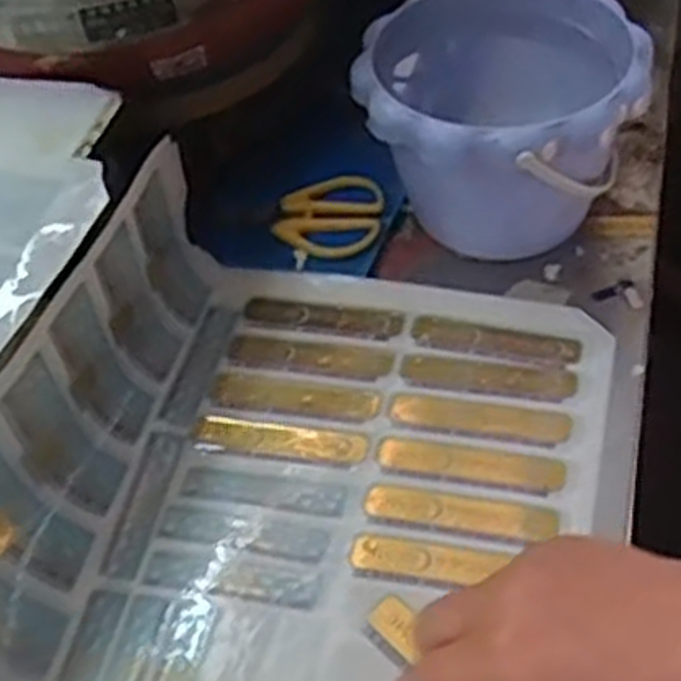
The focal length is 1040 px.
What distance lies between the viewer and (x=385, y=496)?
1.662ft

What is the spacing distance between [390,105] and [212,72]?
109mm

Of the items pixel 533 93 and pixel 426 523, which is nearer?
pixel 426 523

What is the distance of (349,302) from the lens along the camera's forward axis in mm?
600

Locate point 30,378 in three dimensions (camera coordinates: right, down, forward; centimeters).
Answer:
(-13.9, 1.7, 47.7)

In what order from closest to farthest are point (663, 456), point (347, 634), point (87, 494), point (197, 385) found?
point (347, 634)
point (87, 494)
point (197, 385)
point (663, 456)

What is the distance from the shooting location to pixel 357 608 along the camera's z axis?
470 millimetres

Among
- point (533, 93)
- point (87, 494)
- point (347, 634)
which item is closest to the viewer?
point (347, 634)

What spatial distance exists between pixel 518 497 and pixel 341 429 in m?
0.10

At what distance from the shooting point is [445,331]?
1.888 ft

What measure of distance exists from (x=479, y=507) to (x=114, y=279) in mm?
214

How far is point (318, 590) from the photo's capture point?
18.83 inches

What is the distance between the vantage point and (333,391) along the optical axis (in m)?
0.56

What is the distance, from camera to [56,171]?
0.49 m

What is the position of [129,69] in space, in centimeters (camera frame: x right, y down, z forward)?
(-10.8, -14.0, 54.7)

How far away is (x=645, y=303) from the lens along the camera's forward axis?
572 mm

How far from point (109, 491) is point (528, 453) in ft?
0.69

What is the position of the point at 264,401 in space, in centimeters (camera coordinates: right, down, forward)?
(-4.0, 3.3, 56.0)

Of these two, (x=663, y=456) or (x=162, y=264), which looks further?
(x=663, y=456)

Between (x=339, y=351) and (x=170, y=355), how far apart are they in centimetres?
9.4

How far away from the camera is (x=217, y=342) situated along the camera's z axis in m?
0.59

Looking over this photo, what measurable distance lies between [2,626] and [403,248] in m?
0.31
